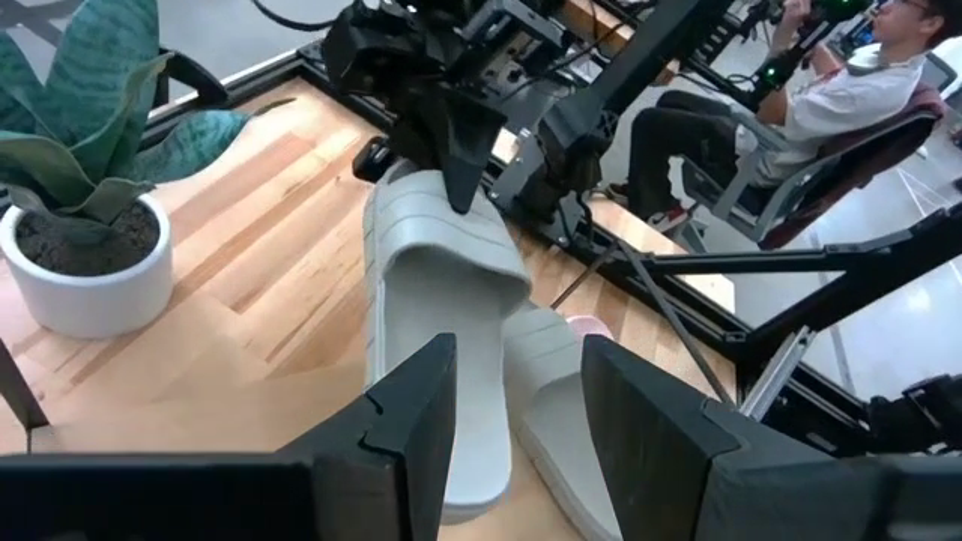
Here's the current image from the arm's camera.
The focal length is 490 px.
If the arm is centered on the plant @ (x=78, y=173) and needs to be centered on the grey slide @ (x=543, y=344), does it move right or left in the camera view?
Answer:
right
A person faces the camera. To push the plant @ (x=78, y=173) toward the grey slide @ (x=543, y=344), which way should they slide it, their left or right?
Answer:
left
A rope from the camera is just long enough to reach the plant @ (x=78, y=173). Would it reach the grey slide @ (x=543, y=344) too?
Answer:
no
To get the plant @ (x=78, y=173) sharp after focusing on the grey slide @ (x=543, y=344), would the focus have to move closer in?
Answer:
yes
